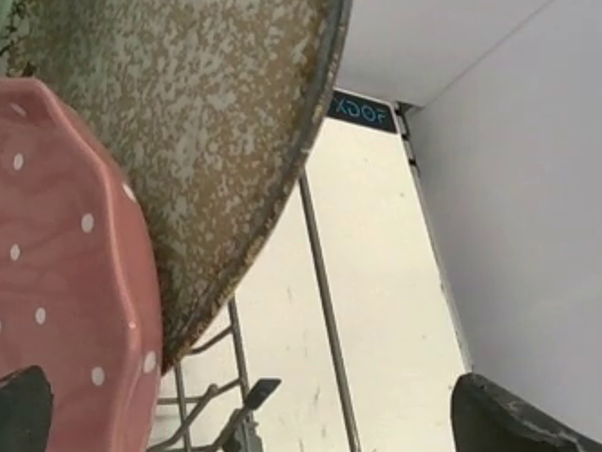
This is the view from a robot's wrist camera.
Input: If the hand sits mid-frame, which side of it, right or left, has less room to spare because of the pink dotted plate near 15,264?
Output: left
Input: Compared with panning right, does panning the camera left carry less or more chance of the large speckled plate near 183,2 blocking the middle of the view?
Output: more
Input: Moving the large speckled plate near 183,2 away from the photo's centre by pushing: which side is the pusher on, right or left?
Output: right
